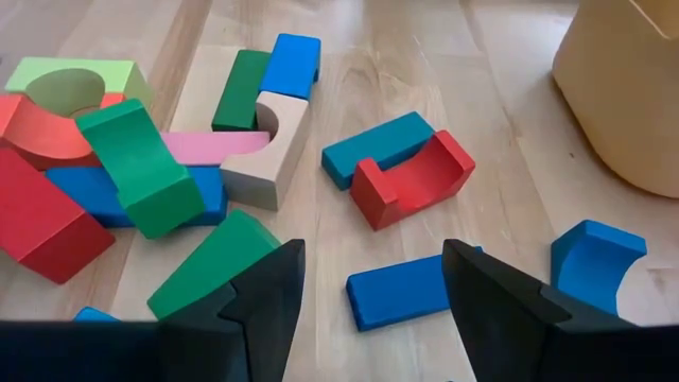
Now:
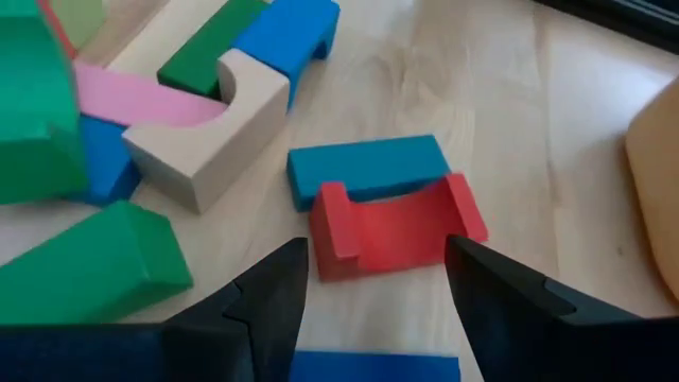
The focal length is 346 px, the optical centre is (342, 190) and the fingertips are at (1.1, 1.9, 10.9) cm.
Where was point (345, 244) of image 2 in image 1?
[388, 197]
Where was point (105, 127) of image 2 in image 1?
[202, 169]
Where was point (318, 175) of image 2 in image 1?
[348, 160]
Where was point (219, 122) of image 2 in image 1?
[277, 142]
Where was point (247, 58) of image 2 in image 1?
[274, 95]
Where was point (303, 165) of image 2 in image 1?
[336, 156]
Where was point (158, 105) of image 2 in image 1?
[224, 145]
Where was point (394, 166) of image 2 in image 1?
[397, 139]
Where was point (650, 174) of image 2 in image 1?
[576, 93]
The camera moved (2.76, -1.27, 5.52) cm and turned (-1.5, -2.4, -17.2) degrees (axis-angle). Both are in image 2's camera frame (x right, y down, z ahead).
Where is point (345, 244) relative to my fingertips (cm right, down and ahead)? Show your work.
Match in image 1: (388, 197)
Lens distortion: small
Corrected for the turn = (388, 197) rotated by (1.5, 2.4, 17.2) degrees = (400, 204)
Shift in x = 400 - 345 = 55 px
Pixels from centre = 400 - 342 = 58 px
Depth = (focal length · move right - pixels from centre · move ahead) / shift = (346 · 2.76 - 58 · 5.52) / 55 = (954.96 - 320.16) / 55 = 634.8 / 55 = 11.5 cm
Right of the camera = (x - centre x) · depth / focal length = (345 - 342) · 11.5 / 346 = 0.1 cm
Down from the camera = (y - centre y) · depth / focal length = (244 - 190) · 11.5 / 346 = 1.8 cm
Offset = (right, down, depth) - fingertips = (0.1, 1.8, 11.5) - (1.1, 1.9, 10.9) = (-1.0, -0.1, 0.6) cm
Is that point where the fingertips would close? maybe
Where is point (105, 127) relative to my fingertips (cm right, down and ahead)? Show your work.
Match in image 1: (202, 169)
Lens distortion: small
Corrected for the turn = (202, 169) rotated by (1.5, 2.4, 17.2) degrees = (232, 123)
Shift in x = 232 - 105 = 127 px
Pixels from centre = 232 - 342 = -110 px
Depth = (focal length · move right - pixels from centre · move ahead) / shift = (346 · 2.76 - (-110) · 5.52) / 127 = (954.96 - (-607.2)) / 127 = 1562.16 / 127 = 12.3 cm
Right of the camera = (x - centre x) · depth / focal length = (105 - 342) · 12.3 / 346 = -8.4 cm
Down from the camera = (y - centre y) · depth / focal length = (127 - 190) · 12.3 / 346 = -2.2 cm
Offset = (right, down, depth) - fingertips = (-8.4, -2.2, 12.3) - (1.1, 1.9, 10.9) = (-9.5, -4.1, 1.4) cm
Is that point where the fingertips would close? no
